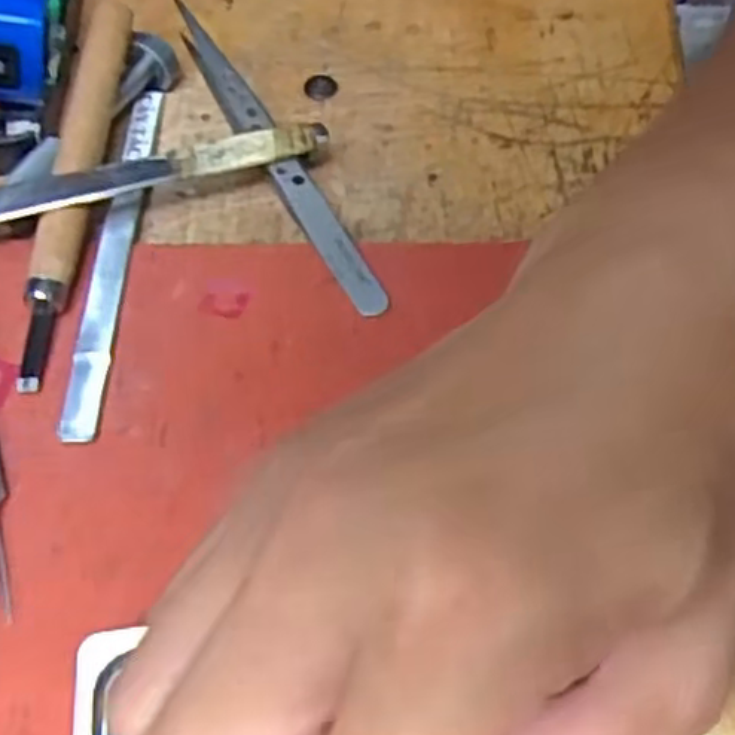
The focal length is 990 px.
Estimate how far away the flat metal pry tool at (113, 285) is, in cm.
27.4
